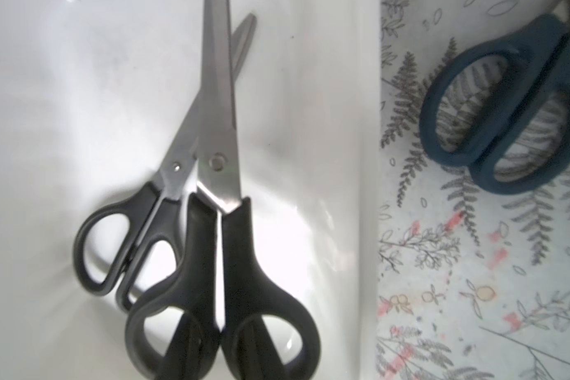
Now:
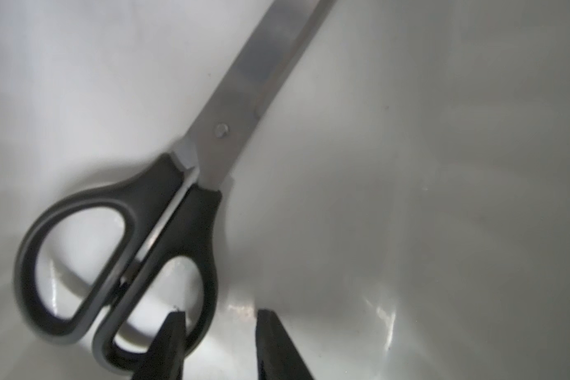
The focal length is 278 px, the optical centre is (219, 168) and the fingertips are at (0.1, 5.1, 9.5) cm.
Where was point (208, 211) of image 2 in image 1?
[175, 212]
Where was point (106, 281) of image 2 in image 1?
[120, 258]
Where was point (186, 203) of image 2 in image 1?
[162, 209]
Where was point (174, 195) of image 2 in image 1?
[155, 205]
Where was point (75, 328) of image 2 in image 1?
[105, 286]
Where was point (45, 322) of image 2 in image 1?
[87, 287]
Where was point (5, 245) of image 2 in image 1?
[63, 242]
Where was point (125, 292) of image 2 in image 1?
[130, 263]
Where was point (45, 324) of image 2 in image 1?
[88, 288]
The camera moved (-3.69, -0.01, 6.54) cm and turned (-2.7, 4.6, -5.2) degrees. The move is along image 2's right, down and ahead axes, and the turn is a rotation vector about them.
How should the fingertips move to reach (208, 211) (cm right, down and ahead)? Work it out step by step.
Same point in image 1: (175, 212)
Lens distortion: small
Without the rotation = (175, 212) rotated by (2.7, -4.6, 5.2) degrees = (149, 194)
Disparity in x = 149 − 208 = -59 px
Pixels from centre = 149 − 219 = -70 px
Depth = (focal length × move right − pixels from centre × move ahead) ÷ disparity = (278 × (-3.69) − (-70) × 6.54) ÷ (-59) = (-1025.82 − (-457.8)) ÷ (-59) = -568.02 ÷ (-59) = 9.6 cm
Right of the camera = (x − centre x) × depth ÷ focal length = (208 − 219) × 9.6 ÷ 278 = -0.4 cm
Down from the camera = (y − centre y) × depth ÷ focal length = (211 − 168) × 9.6 ÷ 278 = 1.5 cm
Offset = (right, down, depth) − fingertips = (-0.4, 1.5, 9.6) − (0.1, 5.1, 9.5) = (-0.5, -3.6, 0.1) cm
Would closing now pinch that exact spot? no
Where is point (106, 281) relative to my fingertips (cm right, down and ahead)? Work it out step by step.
Same point in image 1: (120, 258)
Lens distortion: small
Without the rotation = (120, 258) rotated by (2.7, -4.6, 5.2) degrees = (88, 236)
Disparity in y = 236 − 281 = -45 px
Pixels from centre = 236 − 168 = 68 px
Depth = (focal length × move down − pixels from centre × move ahead) ÷ disparity = (278 × (-0.01) − 68 × 6.54) ÷ (-45) = (-2.78 − 444.72) ÷ (-45) = -447.5 ÷ (-45) = 9.9 cm
Right of the camera ≈ -4.1 cm
Down from the camera ≈ 3.8 cm
Offset = (right, down, depth) − fingertips = (-4.1, 3.8, 9.9) − (0.1, 5.1, 9.5) = (-4.2, -1.3, 0.4) cm
Would closing now pinch that exact spot? maybe
